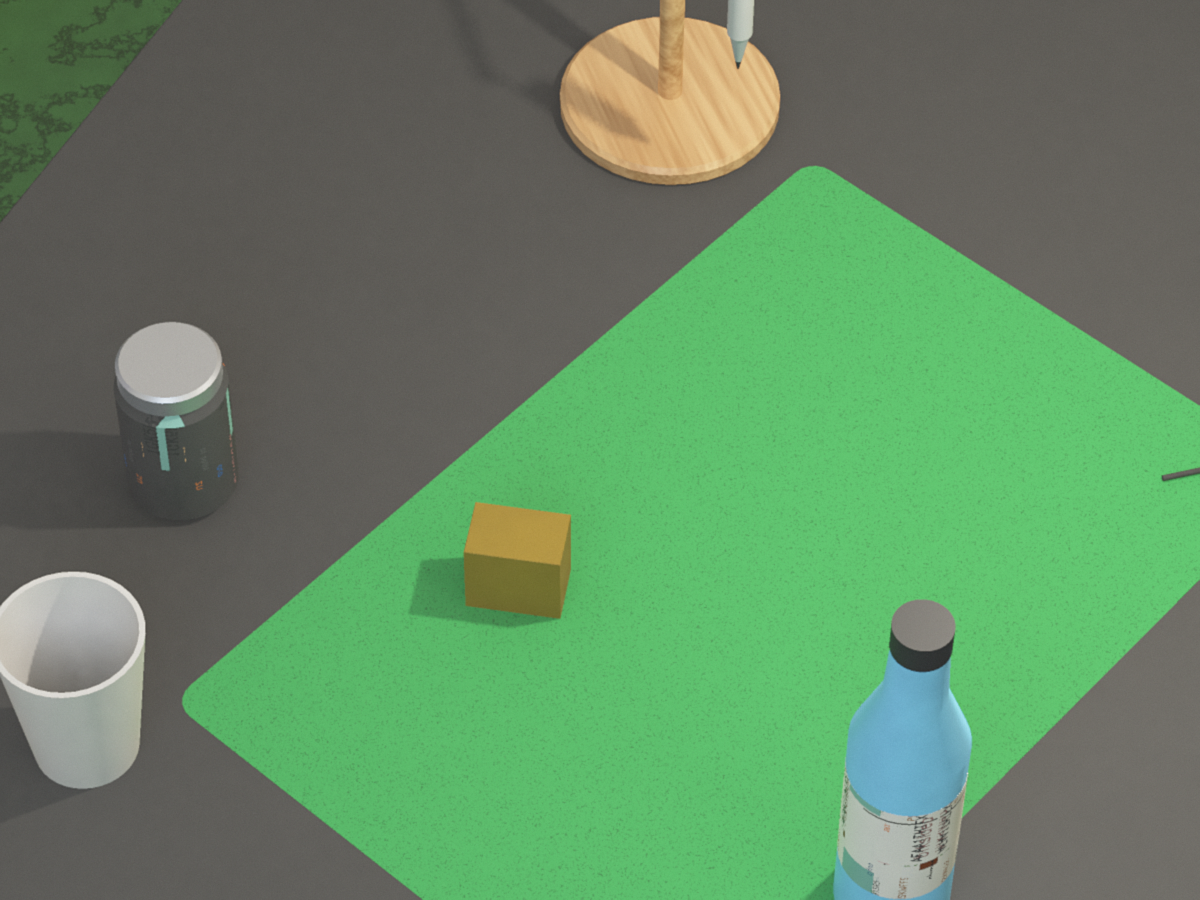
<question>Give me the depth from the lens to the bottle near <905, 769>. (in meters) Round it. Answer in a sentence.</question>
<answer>The bottle near <905, 769> sits about 1.8 metres away.</answer>
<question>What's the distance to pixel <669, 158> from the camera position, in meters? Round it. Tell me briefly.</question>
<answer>Approximately 2.3 metres.</answer>
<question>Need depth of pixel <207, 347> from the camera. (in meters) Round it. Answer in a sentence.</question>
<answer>I'd say 2.0 metres.</answer>
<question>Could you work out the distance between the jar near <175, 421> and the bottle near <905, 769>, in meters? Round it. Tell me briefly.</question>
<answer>About 0.5 metres apart.</answer>
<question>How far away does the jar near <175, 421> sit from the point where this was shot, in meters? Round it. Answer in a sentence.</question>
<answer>I'd estimate 2.0 metres.</answer>
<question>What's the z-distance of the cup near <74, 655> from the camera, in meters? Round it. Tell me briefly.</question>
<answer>Looks like 2.0 metres.</answer>
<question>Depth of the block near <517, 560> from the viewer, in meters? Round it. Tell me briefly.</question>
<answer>Estimated at 2.0 metres.</answer>
